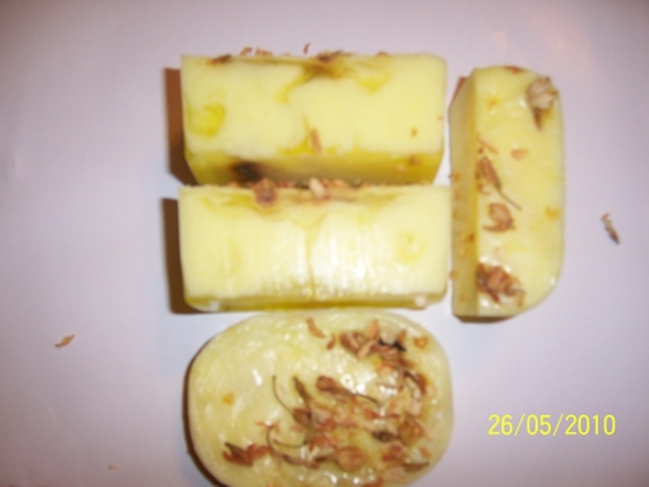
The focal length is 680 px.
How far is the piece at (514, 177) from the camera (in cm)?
23.1
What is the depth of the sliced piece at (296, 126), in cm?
23.0
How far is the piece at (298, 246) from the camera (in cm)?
22.4
